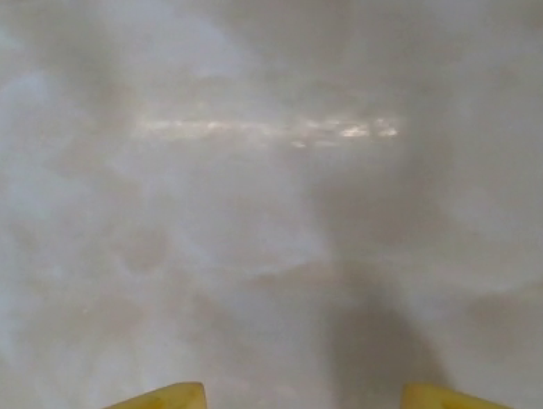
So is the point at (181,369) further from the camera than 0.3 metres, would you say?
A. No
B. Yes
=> A
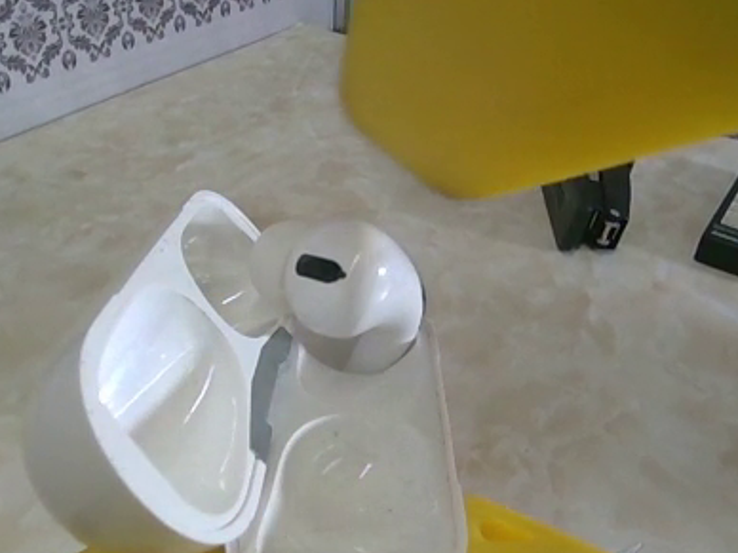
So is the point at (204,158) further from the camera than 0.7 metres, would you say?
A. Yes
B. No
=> B
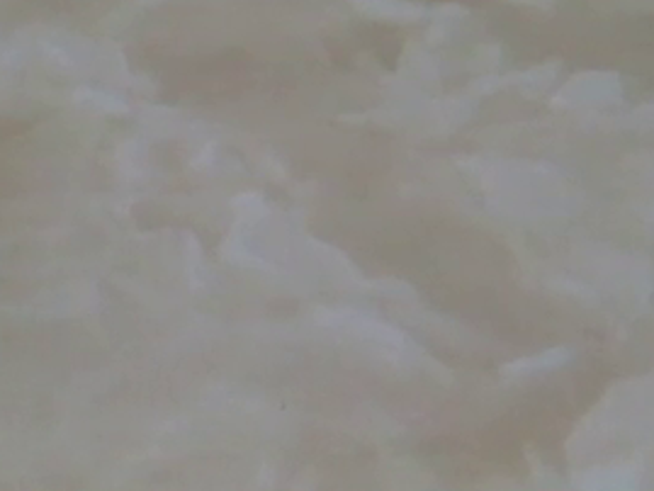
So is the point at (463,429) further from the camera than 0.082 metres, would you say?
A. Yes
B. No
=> A
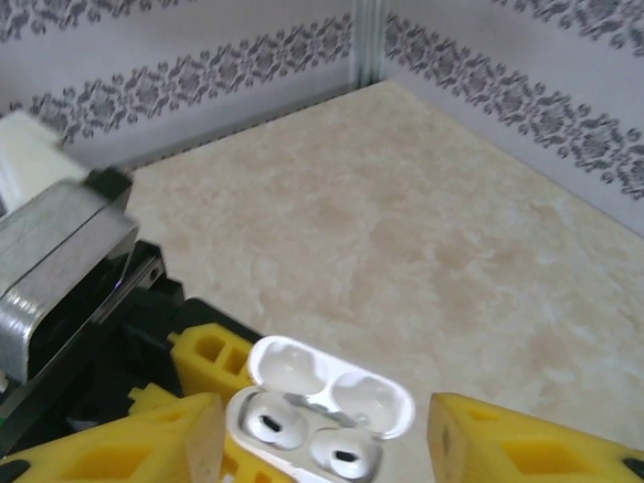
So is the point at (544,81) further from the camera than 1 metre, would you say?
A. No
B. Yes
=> A
